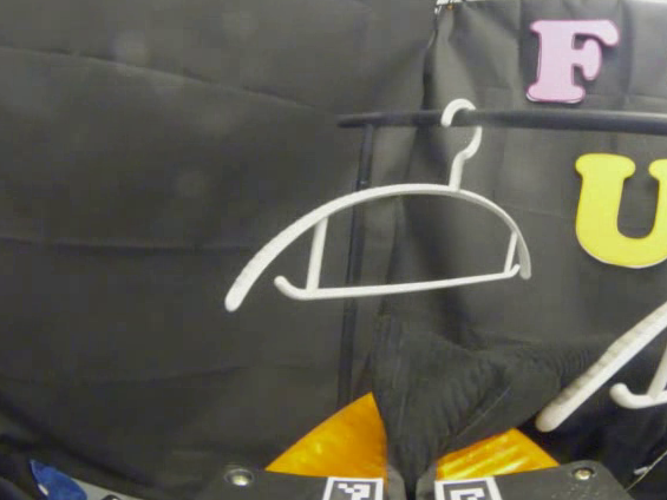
The camera sees the point at x=144, y=28 at a depth of 59.5 cm.
The range offset of the point at x=423, y=50 beyond the black rail seen at x=658, y=123 is 90.1 cm.
Of the point at x=309, y=47 and the point at x=295, y=367, the one with the larger depth is the point at x=295, y=367.
The nearer to the camera, of the point at x=433, y=230 and the point at x=234, y=5, is the point at x=234, y=5.
Relative to the camera, the point at x=601, y=188 sits at a depth of 75.4 cm.
The direct distance between the point at x=295, y=367 and the black rail seen at x=658, y=123 works out to 104.8 cm.
As the crow flies, the point at x=601, y=188 to the point at x=423, y=50 is 78.6 cm.
